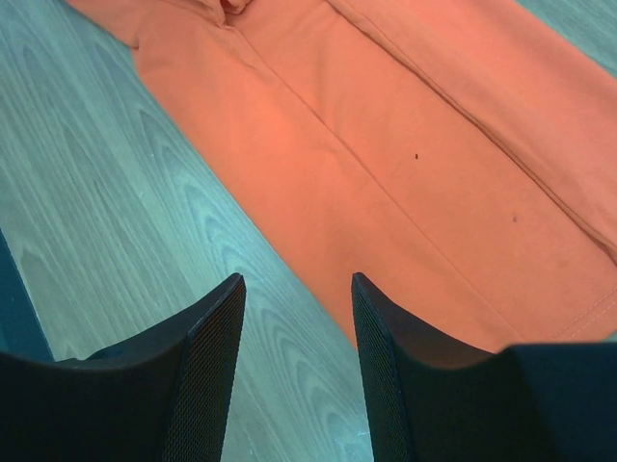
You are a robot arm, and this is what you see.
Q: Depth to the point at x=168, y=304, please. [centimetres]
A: approx. 31.4 cm
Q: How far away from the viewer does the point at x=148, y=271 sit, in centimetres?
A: approx. 32.3 cm
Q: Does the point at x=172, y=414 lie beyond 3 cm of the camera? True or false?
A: true
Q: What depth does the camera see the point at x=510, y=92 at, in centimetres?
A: approx. 27.1 cm
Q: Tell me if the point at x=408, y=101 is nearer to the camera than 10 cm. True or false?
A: false
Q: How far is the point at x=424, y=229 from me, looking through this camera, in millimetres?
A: approx. 272 mm
